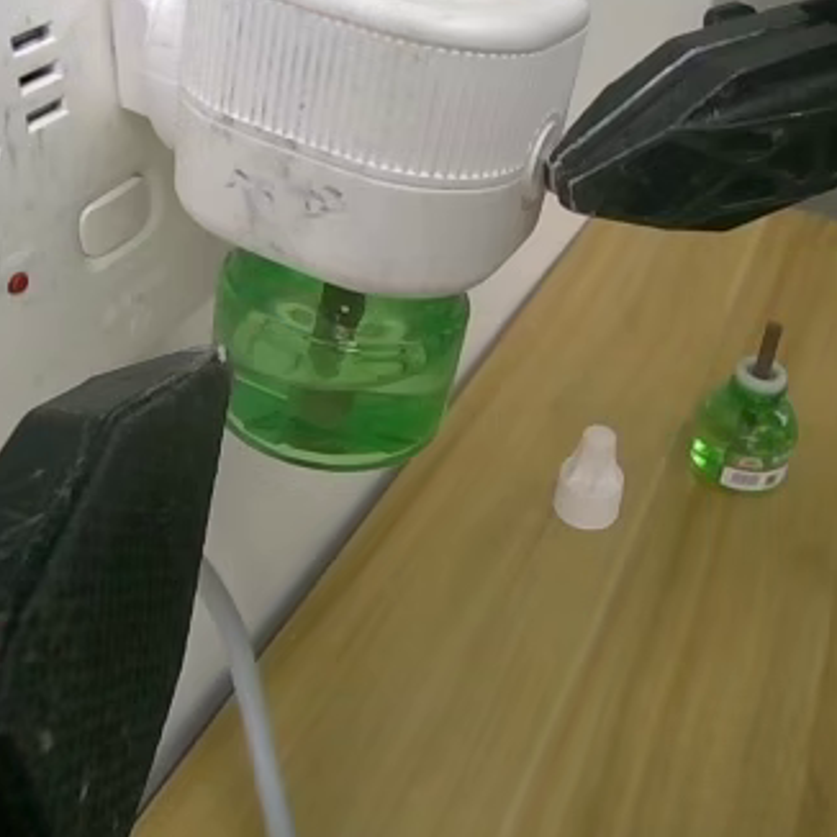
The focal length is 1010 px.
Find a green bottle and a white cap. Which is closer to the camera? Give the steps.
Green bottle: at (342, 376), depth ≈ 16.1 cm
White cap: at (589, 478), depth ≈ 39.7 cm
Compare the depths: 16.1 < 39.7
Closer to the camera: green bottle
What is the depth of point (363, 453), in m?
0.170
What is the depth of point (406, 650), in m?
0.352
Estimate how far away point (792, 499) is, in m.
0.428
